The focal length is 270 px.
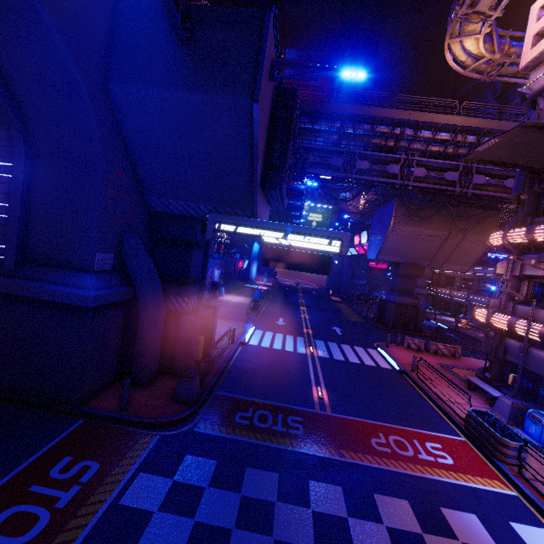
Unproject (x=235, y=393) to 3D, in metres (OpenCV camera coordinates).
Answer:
(-1.58, 5.34, 11.91)

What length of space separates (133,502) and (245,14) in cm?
1368

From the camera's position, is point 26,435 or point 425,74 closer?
point 26,435

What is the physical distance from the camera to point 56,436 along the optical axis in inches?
316

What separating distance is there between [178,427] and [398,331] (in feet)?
85.4

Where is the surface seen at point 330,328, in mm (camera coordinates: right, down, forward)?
(5726, 5559, 26750)

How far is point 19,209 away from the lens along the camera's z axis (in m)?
9.23

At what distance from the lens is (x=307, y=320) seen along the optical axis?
28.6m

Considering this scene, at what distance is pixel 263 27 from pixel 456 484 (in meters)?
15.4

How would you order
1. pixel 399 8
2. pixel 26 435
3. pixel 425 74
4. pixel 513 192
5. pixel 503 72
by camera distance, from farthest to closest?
pixel 425 74
pixel 399 8
pixel 503 72
pixel 513 192
pixel 26 435

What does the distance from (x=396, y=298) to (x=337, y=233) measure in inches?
973

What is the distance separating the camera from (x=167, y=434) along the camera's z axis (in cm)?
878

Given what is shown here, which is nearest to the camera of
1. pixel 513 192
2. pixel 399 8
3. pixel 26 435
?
pixel 26 435

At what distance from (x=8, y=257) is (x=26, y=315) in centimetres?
212

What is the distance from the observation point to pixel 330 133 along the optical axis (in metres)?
24.0

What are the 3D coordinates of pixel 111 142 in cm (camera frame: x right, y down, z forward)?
(-557, -451, 945)

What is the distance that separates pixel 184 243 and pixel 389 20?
88246 mm

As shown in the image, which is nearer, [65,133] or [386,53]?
[65,133]

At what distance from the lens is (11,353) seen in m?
9.34

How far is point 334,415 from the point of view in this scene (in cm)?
1140

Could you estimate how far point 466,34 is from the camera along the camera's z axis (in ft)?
65.6

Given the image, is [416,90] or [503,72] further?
[416,90]

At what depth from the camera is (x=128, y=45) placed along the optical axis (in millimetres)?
8656
